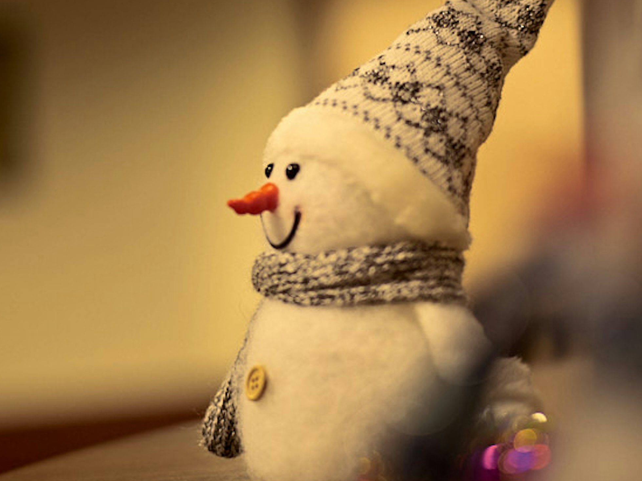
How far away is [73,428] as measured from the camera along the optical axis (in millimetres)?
2756

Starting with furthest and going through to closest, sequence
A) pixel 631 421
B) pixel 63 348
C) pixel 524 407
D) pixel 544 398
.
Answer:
1. pixel 63 348
2. pixel 544 398
3. pixel 524 407
4. pixel 631 421

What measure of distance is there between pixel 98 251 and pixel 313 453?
8.84ft

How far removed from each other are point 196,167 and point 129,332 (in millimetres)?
550

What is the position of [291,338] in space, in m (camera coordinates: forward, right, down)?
(0.52, -0.01, 0.05)

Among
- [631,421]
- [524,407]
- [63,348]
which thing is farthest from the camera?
[63,348]

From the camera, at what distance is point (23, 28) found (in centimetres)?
311

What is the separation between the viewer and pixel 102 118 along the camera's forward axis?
3138mm

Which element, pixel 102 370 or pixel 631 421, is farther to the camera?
pixel 102 370

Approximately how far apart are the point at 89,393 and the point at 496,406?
9.18ft

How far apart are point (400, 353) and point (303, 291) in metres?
0.06

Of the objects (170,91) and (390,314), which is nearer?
(390,314)

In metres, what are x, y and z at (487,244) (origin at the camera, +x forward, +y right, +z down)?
(0.55, 0.09, 0.00)

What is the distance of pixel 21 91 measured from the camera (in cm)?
310

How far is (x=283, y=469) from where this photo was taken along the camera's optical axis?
0.53 meters

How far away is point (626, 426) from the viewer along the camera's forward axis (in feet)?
0.90

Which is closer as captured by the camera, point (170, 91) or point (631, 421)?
point (631, 421)

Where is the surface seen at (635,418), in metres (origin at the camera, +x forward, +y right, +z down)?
(0.27, 0.08, 0.05)

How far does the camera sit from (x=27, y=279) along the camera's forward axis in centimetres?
309

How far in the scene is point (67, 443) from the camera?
2492 mm

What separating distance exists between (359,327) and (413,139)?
0.32 feet

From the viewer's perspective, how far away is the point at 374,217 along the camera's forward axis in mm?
515

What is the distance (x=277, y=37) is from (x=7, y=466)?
1627mm
